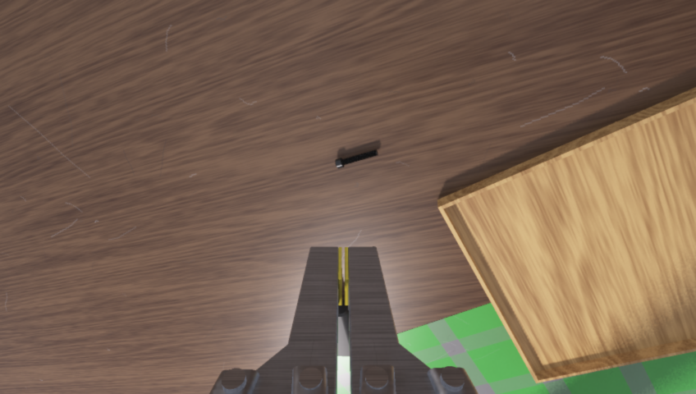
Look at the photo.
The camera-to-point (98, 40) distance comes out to 21.3cm.
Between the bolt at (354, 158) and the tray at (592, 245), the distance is 15.2cm.
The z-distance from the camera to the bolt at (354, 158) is 20.9cm.
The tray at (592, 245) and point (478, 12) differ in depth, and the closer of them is point (478, 12).
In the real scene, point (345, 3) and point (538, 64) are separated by 10.4cm, point to point.
